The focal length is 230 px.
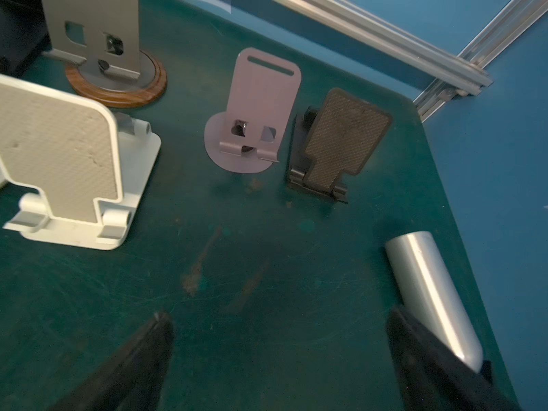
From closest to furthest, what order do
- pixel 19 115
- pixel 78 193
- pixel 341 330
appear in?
pixel 19 115 → pixel 78 193 → pixel 341 330

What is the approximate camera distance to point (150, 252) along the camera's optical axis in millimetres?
189

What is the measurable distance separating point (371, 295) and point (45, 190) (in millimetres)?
277

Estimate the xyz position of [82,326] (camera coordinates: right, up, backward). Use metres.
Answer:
(-0.126, -0.074, -0.158)

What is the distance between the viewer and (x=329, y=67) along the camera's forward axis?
0.398 metres

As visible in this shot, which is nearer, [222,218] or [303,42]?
[222,218]

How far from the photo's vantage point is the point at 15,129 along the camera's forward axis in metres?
0.120

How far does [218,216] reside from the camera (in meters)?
0.219

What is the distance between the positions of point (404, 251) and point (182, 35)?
38.2cm

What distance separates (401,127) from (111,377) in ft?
1.488

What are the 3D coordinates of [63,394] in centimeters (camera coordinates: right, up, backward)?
(-12.3, -10.3, -14.4)

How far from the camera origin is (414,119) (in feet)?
1.374

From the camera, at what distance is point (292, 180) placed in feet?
0.800

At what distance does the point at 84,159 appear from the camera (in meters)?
0.135

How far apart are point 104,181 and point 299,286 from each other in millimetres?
170

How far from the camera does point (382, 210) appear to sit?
0.292 metres

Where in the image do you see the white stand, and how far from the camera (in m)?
(62, 157), 0.133 m

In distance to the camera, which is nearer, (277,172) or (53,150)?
(53,150)
